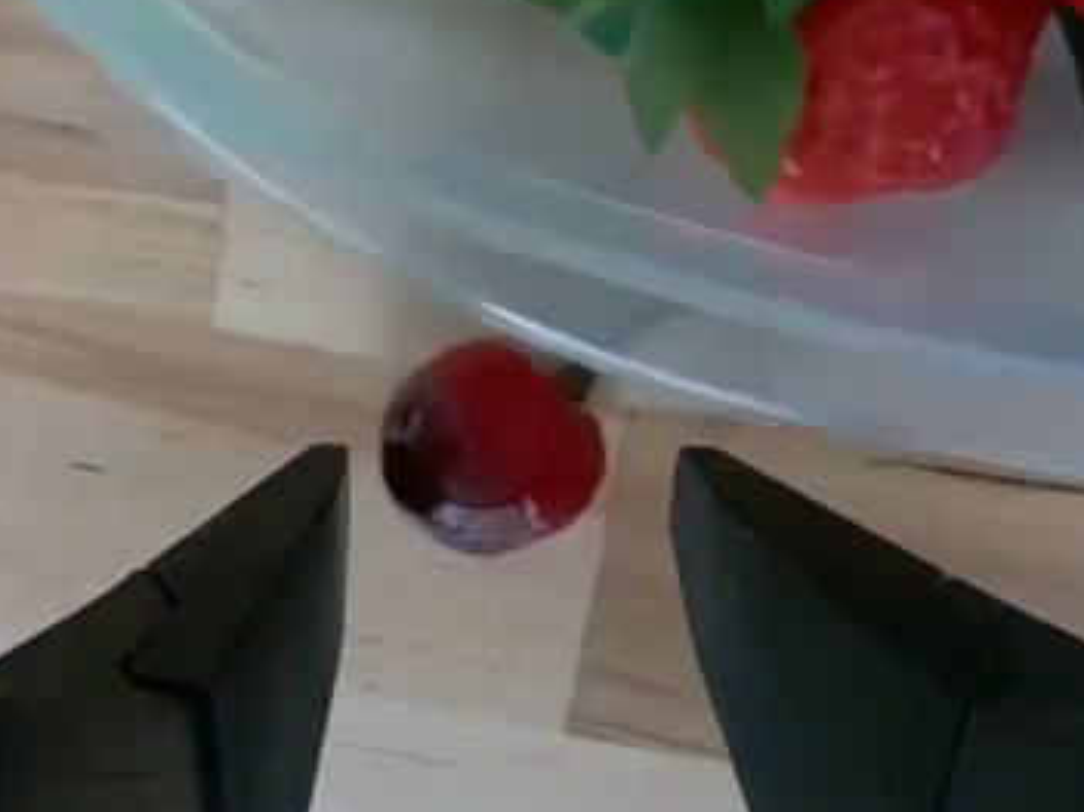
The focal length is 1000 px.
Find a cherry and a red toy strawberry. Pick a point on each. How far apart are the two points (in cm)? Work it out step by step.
Cherry: pixel (489, 427), depth ≈ 10.0 cm
Red toy strawberry: pixel (921, 23), depth ≈ 6.9 cm
Difference in the image plane ≈ 4.2 cm
Depth difference = 10.0 - 6.9 = 3.1 cm
Total distance = sqrt(difference in the image plane^2 + depth difference^2) = sqrt(4.2^2 + 3.1^2) = 5.2 cm
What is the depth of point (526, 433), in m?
0.101
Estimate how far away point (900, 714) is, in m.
0.065
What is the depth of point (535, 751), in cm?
12.1
